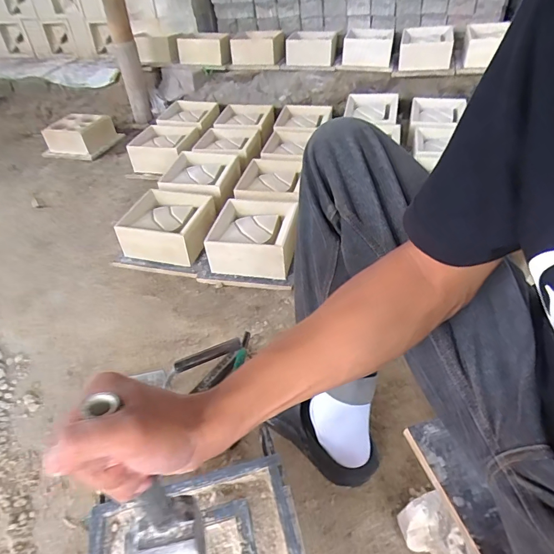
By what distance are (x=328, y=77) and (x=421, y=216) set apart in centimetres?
165.2

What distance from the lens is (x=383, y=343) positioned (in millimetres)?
324

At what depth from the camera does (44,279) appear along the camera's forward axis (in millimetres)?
1005

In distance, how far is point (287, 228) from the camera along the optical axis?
0.961 meters

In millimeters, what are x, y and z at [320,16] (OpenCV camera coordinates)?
(219, -1325, 1965)

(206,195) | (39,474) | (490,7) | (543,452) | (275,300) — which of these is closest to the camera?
(543,452)

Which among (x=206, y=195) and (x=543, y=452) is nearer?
(x=543, y=452)

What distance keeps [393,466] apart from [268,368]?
18.09 inches

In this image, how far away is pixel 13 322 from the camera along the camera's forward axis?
90.2 cm

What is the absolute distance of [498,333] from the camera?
38.0 cm

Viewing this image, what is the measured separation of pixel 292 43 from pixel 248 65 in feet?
0.757

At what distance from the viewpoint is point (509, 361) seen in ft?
1.191

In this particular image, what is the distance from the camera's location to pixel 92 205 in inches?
49.81

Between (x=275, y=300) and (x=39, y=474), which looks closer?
(x=39, y=474)

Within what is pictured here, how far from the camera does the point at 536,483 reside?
1.041 feet

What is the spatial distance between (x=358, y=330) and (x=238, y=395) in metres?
0.109

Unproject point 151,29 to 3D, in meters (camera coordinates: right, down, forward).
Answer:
(-0.596, -1.180, 1.840)

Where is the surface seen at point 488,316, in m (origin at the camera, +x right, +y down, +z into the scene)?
(0.214, 0.040, 0.392)

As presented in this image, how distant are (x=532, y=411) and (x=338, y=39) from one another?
198.6 centimetres

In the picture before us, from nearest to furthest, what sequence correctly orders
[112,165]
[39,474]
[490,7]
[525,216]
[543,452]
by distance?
1. [525,216]
2. [543,452]
3. [39,474]
4. [112,165]
5. [490,7]

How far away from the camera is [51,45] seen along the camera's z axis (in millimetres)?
1926

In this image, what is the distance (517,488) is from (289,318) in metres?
0.596

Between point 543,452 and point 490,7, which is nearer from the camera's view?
point 543,452
